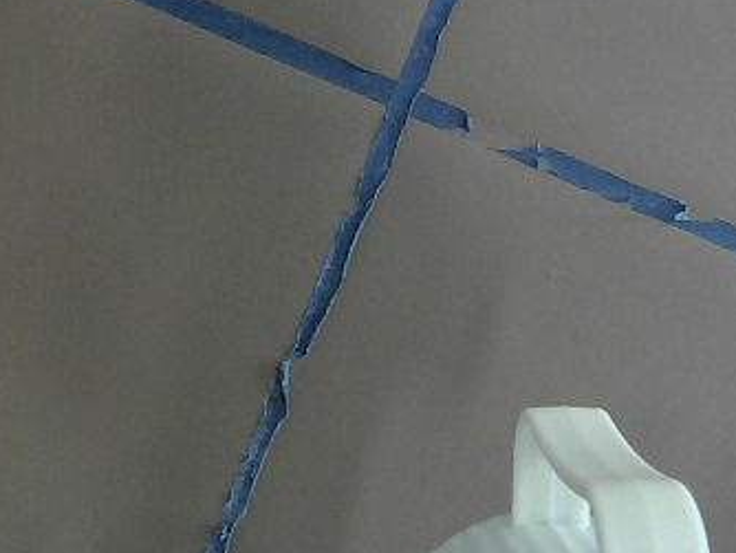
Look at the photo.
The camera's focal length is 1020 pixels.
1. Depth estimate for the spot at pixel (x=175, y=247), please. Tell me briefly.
The spot at pixel (x=175, y=247) sits 0.375m from the camera.
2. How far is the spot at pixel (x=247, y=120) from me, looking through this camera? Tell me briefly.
The spot at pixel (x=247, y=120) sits 0.372m from the camera.
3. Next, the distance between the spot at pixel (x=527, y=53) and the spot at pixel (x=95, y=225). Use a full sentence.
The estimated distance from the spot at pixel (x=95, y=225) to the spot at pixel (x=527, y=53) is 0.170m.
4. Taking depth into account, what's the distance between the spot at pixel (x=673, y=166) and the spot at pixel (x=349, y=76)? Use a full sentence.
The real-world distance between the spot at pixel (x=673, y=166) and the spot at pixel (x=349, y=76) is approximately 0.135m.
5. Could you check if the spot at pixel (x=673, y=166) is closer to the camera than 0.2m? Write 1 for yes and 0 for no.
0
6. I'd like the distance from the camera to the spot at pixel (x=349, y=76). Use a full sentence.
From the look of it, the spot at pixel (x=349, y=76) is 0.375m from the camera.
